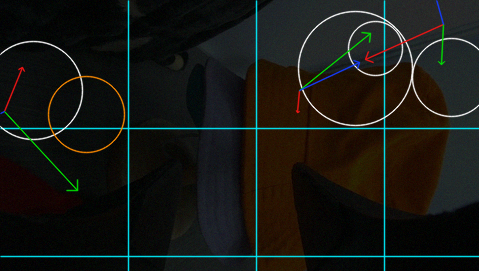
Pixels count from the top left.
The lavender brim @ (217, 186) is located 2.7 centimetres from the end effector's fingertips.
